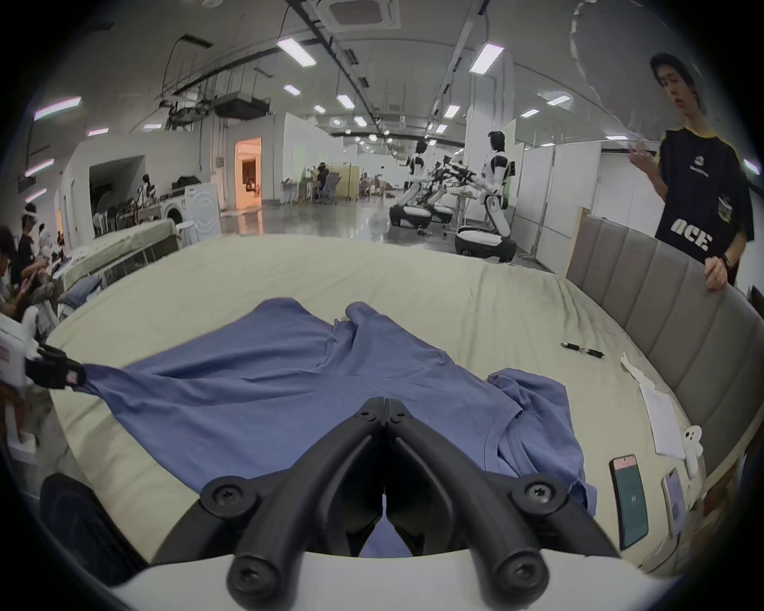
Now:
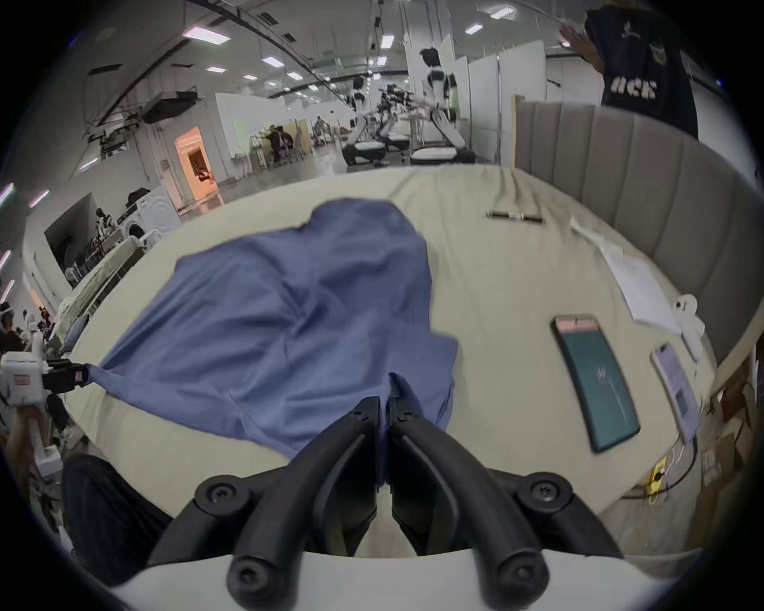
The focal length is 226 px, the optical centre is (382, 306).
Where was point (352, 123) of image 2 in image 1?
[406, 185]
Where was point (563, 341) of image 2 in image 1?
[615, 476]
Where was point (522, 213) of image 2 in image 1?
[587, 345]
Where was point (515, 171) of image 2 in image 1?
[568, 284]
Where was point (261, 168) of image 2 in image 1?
[306, 199]
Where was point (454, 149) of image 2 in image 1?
[499, 237]
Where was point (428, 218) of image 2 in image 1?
[518, 342]
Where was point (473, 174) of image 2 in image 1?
[536, 284]
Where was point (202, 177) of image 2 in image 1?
[249, 187]
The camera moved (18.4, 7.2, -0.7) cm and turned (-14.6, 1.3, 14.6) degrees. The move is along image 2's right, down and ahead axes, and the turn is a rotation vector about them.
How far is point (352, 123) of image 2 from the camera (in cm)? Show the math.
Same point in image 1: (406, 185)
Lens distortion: too large to triangulate
Depth by eye: about 294.5 cm
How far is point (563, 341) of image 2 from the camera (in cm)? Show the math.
Same point in image 1: (615, 476)
Lens distortion: too large to triangulate
Depth by eye: about 19.7 cm
